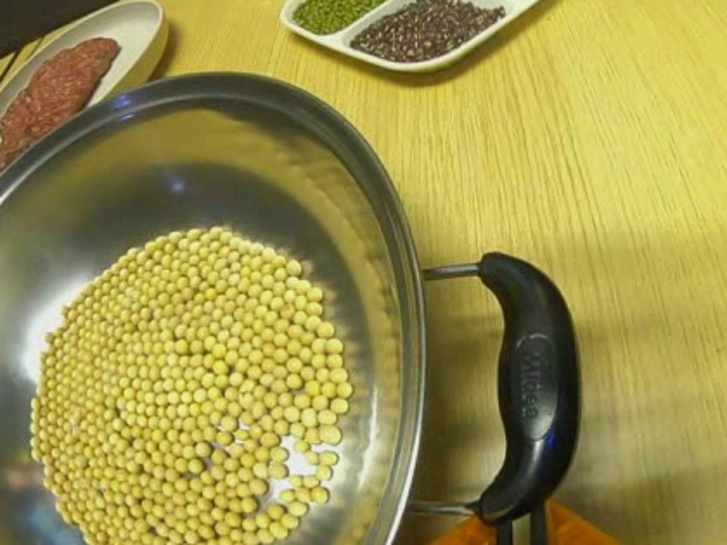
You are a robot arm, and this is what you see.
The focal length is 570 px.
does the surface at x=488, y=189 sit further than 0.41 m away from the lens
nope
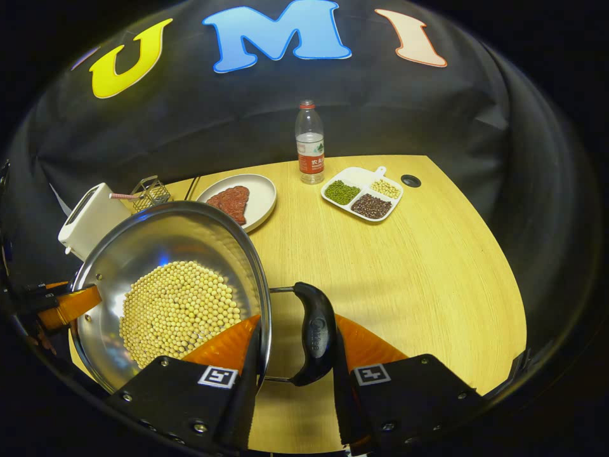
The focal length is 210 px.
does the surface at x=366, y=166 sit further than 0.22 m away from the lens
yep
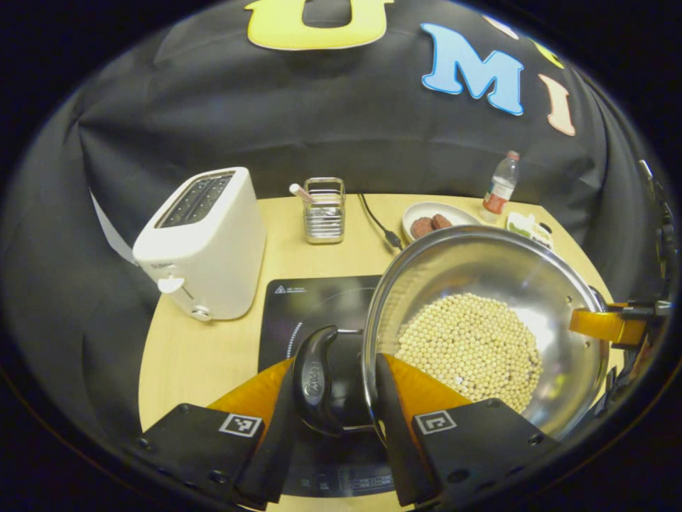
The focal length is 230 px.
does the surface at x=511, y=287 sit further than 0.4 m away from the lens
nope
